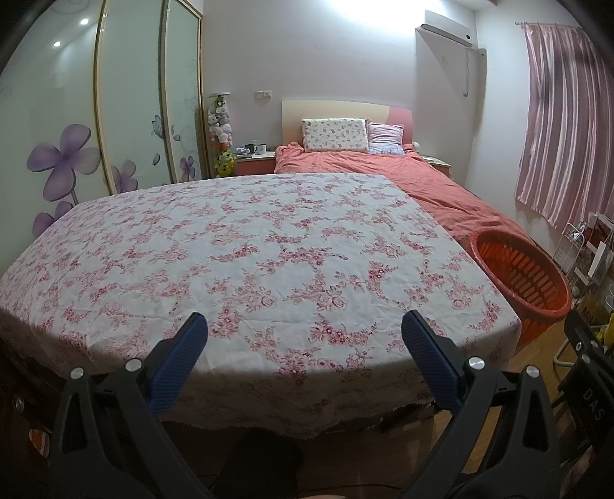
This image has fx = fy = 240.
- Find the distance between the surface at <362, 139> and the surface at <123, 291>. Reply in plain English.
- As the crow flies, the surface at <362, 139> to the surface at <123, 291> is 235 centimetres.
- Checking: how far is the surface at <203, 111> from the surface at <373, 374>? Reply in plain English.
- Straight-line distance, the surface at <203, 111> to the surface at <373, 374>: 264 centimetres.
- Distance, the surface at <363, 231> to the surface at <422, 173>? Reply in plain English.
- From the surface at <363, 231> to the surface at <422, 173> it is 165 centimetres.
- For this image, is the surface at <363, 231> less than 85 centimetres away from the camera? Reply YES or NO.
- YES
